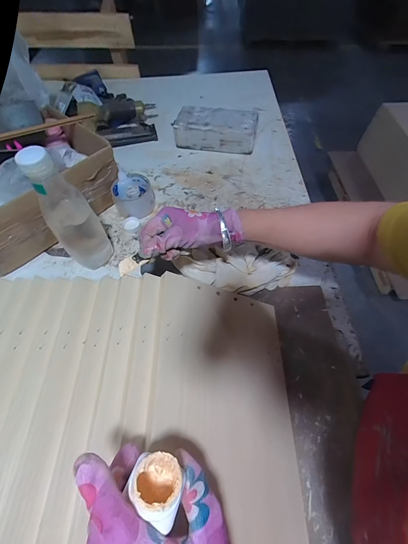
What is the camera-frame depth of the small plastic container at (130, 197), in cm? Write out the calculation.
Opposite edges: (123, 170), (123, 218)
True span parallel to the image plane ≈ 10.3 cm
Apparent span = 218 − 170 = 48 px
Focal length ≈ 270 px
Depth = focal length × true span ÷ apparent span = 270 × 10.3 ÷ 48 = 57.9 cm
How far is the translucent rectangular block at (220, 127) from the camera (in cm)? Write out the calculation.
Opposite edges: (171, 124), (257, 131)
True span parallel to the image plane ≈ 22.1 cm
Apparent span = √((257 − 171)² + (131 − 124)²) = 86 px
Depth = focal length × true span ÷ apparent span = 270 × 22.1 ÷ 86 = 69.4 cm
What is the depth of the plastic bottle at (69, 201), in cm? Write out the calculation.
Opposite edges: (23, 148), (103, 265)
True span parallel to the image plane ≈ 22.8 cm
Apparent span = √((103 − 23)² + (265 − 148)²) = 142 px
Depth = focal length × true span ÷ apparent span = 270 × 22.8 ÷ 142 = 43.4 cm
